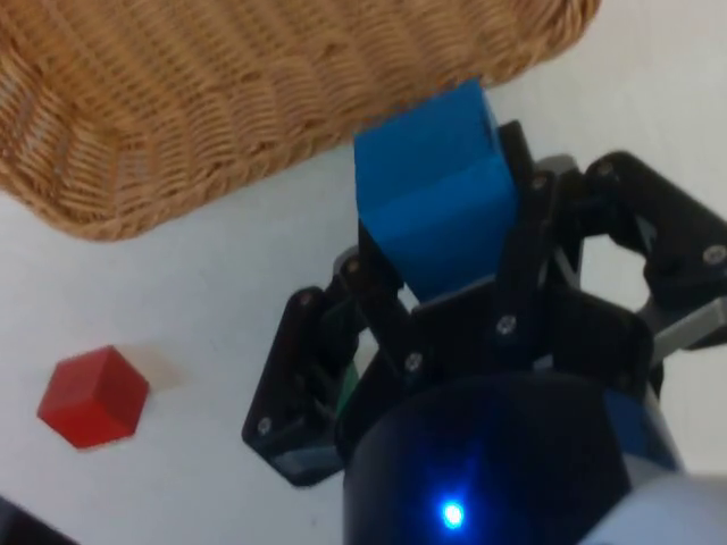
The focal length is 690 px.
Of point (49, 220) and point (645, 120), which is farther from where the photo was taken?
point (645, 120)

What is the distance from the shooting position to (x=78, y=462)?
60.7 cm

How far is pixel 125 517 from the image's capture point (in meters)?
0.67

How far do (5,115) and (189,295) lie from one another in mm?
172

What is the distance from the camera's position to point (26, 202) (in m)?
0.35

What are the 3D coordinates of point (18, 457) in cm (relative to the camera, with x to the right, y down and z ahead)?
(-30.0, 14.9, 60.3)

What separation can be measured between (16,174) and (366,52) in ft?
0.59

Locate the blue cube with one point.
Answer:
[436,206]

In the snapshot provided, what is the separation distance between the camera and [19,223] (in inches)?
17.19

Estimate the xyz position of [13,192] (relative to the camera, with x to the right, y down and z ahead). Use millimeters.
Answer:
(-175, -46, 345)

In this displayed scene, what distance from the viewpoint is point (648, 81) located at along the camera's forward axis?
372 millimetres

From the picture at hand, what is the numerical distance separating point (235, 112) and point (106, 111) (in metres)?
0.07

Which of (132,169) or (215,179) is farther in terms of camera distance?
(132,169)

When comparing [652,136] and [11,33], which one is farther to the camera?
[652,136]

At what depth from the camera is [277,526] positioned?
2.219 ft

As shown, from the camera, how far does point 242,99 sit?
1.157ft

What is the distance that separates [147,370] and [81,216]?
0.626 ft

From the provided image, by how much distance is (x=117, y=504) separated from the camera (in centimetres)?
65.0
